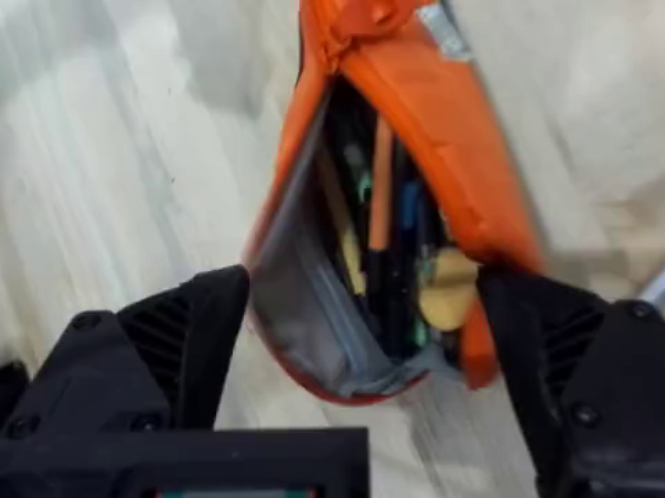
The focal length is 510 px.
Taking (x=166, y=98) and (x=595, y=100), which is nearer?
(x=595, y=100)

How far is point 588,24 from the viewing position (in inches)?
9.47

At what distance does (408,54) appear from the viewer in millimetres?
216

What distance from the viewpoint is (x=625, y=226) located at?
24.0 cm

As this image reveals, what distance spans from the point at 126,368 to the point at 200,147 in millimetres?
231

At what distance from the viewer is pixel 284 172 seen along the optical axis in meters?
0.21

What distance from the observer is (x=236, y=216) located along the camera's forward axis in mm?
327

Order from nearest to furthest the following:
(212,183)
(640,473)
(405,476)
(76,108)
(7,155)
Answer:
(640,473) < (405,476) < (212,183) < (76,108) < (7,155)

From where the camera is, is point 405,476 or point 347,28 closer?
point 347,28

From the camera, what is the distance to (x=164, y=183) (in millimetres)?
348

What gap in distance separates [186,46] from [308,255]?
0.18 metres

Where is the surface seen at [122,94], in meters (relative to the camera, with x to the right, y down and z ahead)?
(-0.146, -0.108, 0.360)

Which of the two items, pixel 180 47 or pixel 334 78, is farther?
pixel 180 47

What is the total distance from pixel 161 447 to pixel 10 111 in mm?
400

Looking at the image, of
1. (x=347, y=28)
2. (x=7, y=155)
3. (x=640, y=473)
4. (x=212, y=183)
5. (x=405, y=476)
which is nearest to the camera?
(x=640, y=473)

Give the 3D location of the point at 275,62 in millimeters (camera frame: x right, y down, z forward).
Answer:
(-35, -114, 311)

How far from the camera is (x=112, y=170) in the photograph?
1.199 feet

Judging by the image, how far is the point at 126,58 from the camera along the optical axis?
0.36 meters

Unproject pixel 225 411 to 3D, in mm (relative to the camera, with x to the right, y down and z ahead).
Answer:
(-70, 106, 337)

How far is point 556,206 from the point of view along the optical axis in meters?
0.25

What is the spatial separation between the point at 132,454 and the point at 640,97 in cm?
25.5

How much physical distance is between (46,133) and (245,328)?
0.22 metres

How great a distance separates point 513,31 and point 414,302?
14.9 cm
